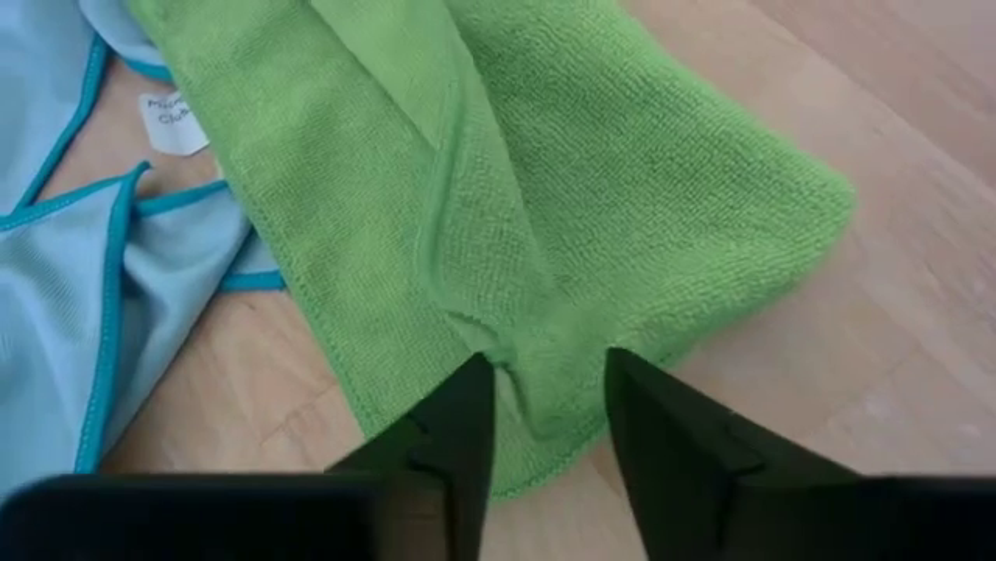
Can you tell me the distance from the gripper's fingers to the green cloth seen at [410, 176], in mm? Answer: 97mm
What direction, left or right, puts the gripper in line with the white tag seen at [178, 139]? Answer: left
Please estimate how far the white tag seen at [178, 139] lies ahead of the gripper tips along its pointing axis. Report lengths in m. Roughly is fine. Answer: 0.13m
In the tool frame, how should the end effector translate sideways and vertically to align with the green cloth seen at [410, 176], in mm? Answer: left: 42mm and up: 29mm
